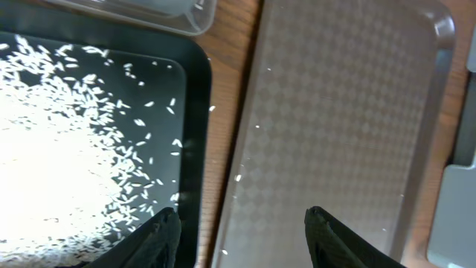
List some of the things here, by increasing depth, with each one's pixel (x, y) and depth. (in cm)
black tray: [184, 54]; 18.3 cm
gray metal baking tray: [341, 109]; 28.1 cm

